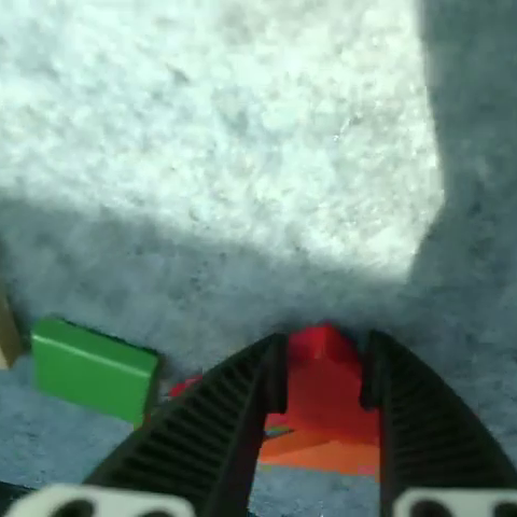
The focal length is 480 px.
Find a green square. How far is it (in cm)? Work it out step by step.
Position in the image: (86, 368)
Edge pixels: (32, 349), (150, 390)
Size in pixels = sqrt((150 - 32)**2 + (390 - 349)**2) = 125 px
True size ~ 3.6 cm
Depth = focal length * true size / size in pixels = 480 * 3.6 / 125 = 13.8 cm
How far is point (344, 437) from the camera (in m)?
0.151
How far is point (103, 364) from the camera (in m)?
0.143
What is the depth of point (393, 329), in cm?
12.6
